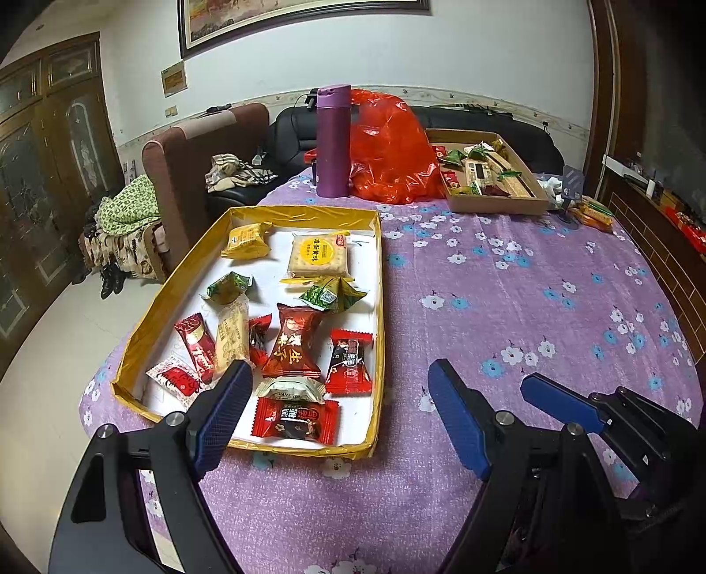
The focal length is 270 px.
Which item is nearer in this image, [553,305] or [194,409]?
[194,409]

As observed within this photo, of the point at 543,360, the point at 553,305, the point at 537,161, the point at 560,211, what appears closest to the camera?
the point at 543,360

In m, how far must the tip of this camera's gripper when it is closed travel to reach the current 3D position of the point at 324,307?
0.119

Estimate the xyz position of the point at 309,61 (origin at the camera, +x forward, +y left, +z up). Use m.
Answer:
(1.350, 0.205, 1.544)

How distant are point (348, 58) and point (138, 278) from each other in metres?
2.155

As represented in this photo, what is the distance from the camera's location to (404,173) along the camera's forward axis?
1.548 feet

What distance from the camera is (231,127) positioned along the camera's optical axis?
1.331m

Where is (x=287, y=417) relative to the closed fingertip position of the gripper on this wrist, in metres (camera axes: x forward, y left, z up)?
(0.055, 0.039, -0.061)

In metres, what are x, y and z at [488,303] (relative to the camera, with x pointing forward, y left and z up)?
(0.285, -0.173, -0.017)

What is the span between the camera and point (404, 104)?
41.6 centimetres

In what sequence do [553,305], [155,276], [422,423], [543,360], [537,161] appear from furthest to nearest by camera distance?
[155,276] > [537,161] > [553,305] > [543,360] > [422,423]

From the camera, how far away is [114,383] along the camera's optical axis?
0.540ft

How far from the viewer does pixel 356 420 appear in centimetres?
19.7

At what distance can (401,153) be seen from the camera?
1.468 ft

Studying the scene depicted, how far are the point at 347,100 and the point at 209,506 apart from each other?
581 millimetres

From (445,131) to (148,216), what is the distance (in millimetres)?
1730

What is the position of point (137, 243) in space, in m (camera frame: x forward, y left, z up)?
(1.400, 1.325, 0.299)

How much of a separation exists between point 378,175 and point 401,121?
0.379 feet

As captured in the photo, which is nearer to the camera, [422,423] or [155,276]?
[422,423]

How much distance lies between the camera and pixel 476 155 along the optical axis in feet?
1.629

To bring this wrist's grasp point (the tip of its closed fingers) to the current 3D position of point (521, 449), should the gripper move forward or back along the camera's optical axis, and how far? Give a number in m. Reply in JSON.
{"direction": "back", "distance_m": 0.076}

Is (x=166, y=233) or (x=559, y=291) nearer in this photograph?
(x=559, y=291)

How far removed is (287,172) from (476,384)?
5.314ft

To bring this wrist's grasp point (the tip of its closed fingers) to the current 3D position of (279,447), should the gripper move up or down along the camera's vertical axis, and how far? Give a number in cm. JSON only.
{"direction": "down", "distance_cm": 6.6}

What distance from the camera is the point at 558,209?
0.455 metres

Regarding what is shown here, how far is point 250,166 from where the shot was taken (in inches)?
56.51

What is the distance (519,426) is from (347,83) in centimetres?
196.0
